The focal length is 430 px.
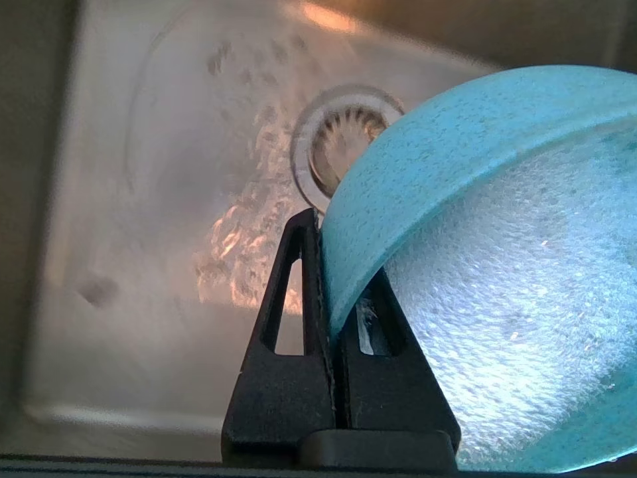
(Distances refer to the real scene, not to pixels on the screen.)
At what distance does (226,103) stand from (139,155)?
0.08 m

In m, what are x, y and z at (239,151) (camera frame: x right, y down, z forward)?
(-0.068, -0.075, 0.364)

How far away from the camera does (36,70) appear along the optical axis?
0.26 m

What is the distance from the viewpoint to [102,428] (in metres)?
0.34

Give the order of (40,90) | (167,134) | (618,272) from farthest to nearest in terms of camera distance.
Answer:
1. (167,134)
2. (40,90)
3. (618,272)

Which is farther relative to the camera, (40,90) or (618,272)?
(40,90)

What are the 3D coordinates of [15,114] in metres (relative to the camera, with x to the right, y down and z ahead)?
(-0.182, -0.075, 0.241)

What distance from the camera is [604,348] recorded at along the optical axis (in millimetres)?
185

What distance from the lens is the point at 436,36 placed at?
383 mm

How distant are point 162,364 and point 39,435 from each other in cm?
10.7

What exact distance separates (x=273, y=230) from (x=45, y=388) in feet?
0.77

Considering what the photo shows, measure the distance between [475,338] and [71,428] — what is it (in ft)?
1.07

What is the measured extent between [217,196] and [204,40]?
12.5 cm

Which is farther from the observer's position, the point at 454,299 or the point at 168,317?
the point at 168,317

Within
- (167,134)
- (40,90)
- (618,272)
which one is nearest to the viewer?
(618,272)

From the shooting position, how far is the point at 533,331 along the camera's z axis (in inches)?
7.37

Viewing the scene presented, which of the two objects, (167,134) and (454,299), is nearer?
(454,299)

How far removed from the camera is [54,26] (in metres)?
0.27

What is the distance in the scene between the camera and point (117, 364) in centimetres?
35.5

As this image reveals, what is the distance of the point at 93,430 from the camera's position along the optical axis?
0.34 metres

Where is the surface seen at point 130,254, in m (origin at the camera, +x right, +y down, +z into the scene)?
(-0.159, 0.013, 0.350)

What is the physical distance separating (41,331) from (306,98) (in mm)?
297

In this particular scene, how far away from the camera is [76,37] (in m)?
0.31
